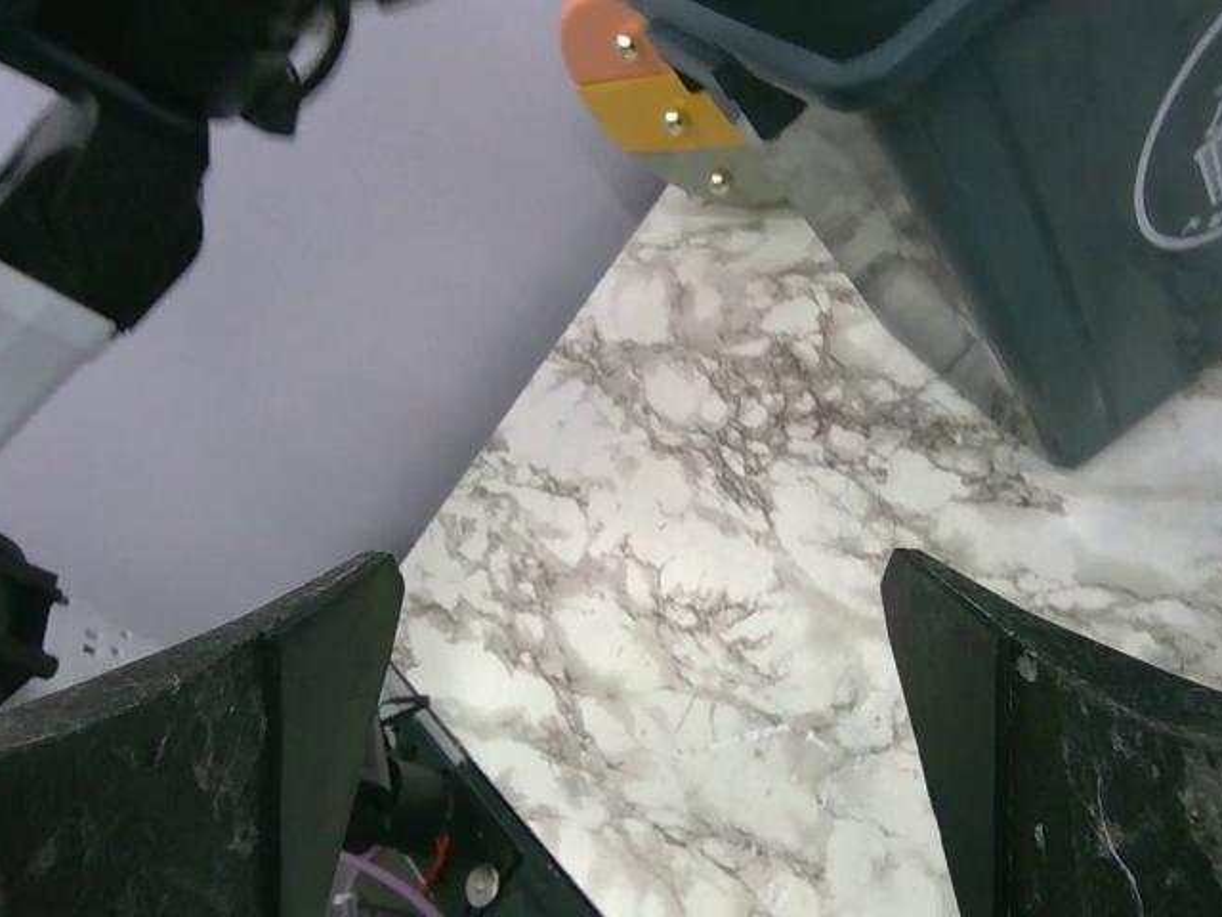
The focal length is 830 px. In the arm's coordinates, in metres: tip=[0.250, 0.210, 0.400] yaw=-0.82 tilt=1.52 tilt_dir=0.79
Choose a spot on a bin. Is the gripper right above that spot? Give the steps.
Bin: at (1196, 191)
Where the gripper would land: (1068, 878)
Error right in the image ≈ 0.156 m
Error up in the image ≈ 0.239 m
Image right, in the arm's axes = (cos(yaw), sin(yaw)) = (cos(-0.82), sin(-0.82)) = (0.682, -0.731)
Image up, in the arm's axes = (-sin(yaw), cos(yaw)) = (0.731, 0.682)
Move = error right × image right + error up × image up = 0.156 × (0.682, -0.731) + 0.239 × (0.731, 0.682) = (0.281, 0.049) m
Target = tip + move = (0.250, 0.210) + (0.281, 0.049) = (0.531, 0.259) m
Length of the move = √(0.281² + 0.049²) = 0.285 m
Lined up (within 0.02 m)? 0.285 ≥ 0.02, so no
